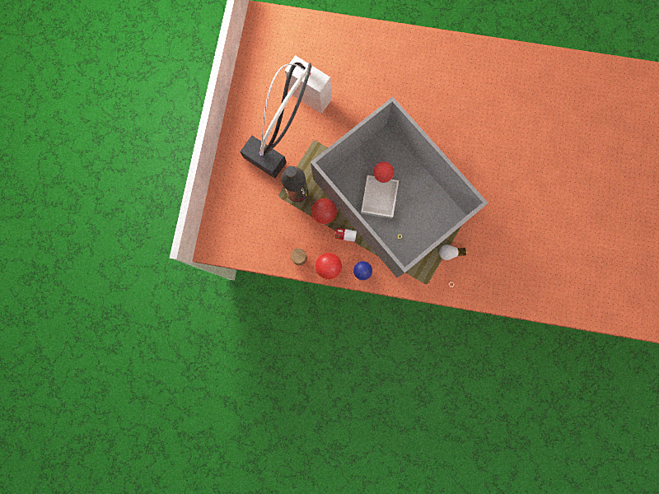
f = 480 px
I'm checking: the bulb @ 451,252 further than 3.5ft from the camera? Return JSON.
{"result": true}
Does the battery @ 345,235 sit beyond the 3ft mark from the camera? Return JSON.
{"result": true}
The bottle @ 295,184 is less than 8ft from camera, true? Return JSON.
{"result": true}
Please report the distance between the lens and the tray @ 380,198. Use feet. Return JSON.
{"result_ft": 4.9}
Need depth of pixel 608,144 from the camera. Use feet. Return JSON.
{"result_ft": 5.0}
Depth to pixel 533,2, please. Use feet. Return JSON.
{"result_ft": 7.4}
